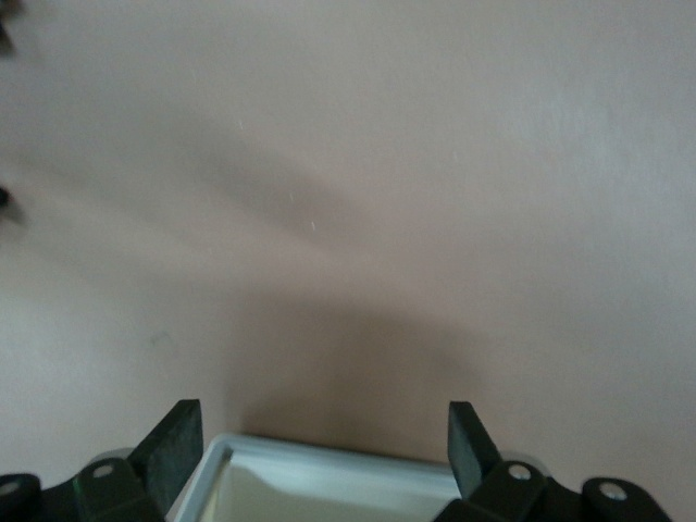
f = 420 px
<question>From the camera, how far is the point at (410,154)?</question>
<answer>About 11.0 in.</answer>
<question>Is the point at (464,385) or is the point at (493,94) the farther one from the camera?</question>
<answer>That's the point at (464,385).</answer>
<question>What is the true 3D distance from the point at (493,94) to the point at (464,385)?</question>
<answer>It's about 8.7 in.</answer>
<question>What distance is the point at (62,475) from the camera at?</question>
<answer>I'd estimate 17.4 in.</answer>
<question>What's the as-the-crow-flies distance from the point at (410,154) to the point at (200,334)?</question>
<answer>It's about 8.8 in.</answer>
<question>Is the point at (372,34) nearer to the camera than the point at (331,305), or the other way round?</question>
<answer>The point at (372,34) sits closer.</answer>
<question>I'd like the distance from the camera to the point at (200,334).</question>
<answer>The camera is 13.9 in from the point at (200,334).</answer>
